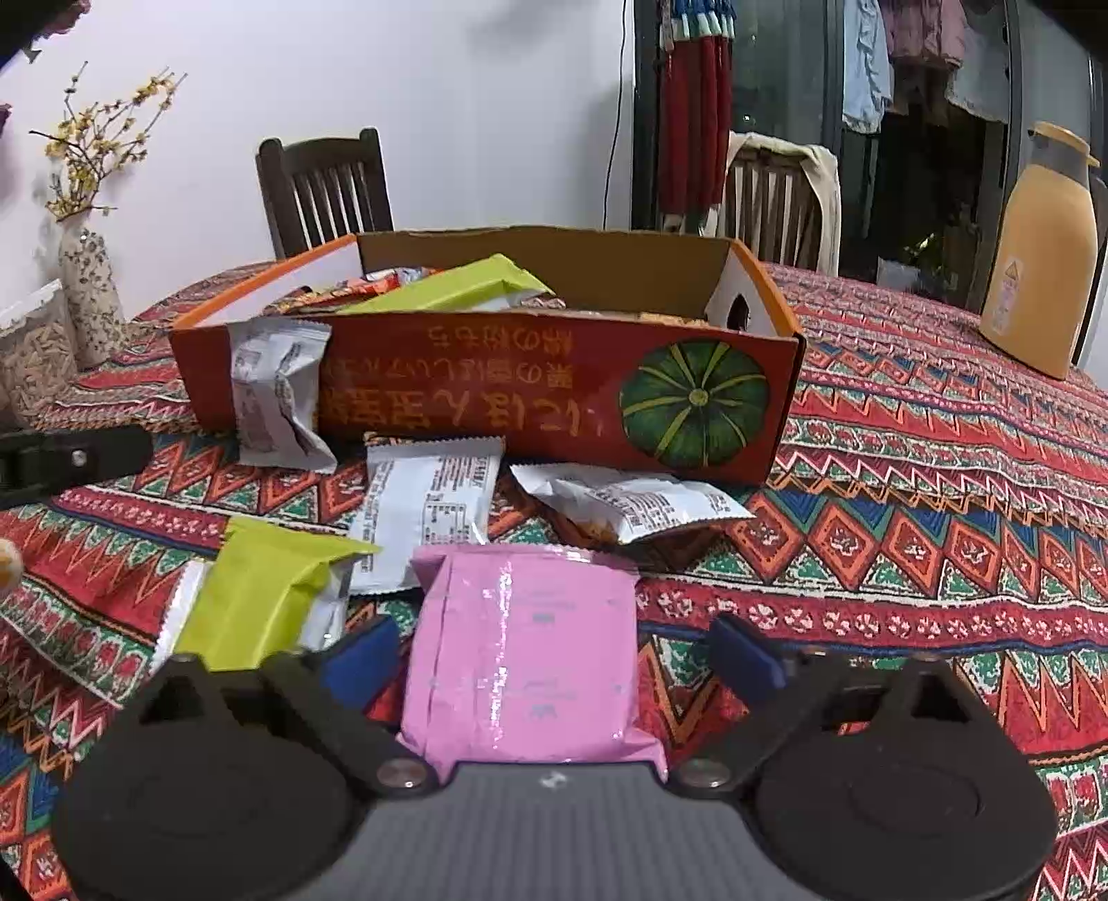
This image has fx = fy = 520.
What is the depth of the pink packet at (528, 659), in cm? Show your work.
Real size ≈ 5.5 cm
Endpoints: (408, 663), (637, 656)
Apparent size = √((637 - 408)² + (663 - 656)²) = 229 px
Depth = focal length × real size / apparent size = 520 × 5.5 / 229 = 12.5 cm
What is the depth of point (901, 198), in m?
2.396
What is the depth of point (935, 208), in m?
2.369
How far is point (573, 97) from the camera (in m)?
1.411
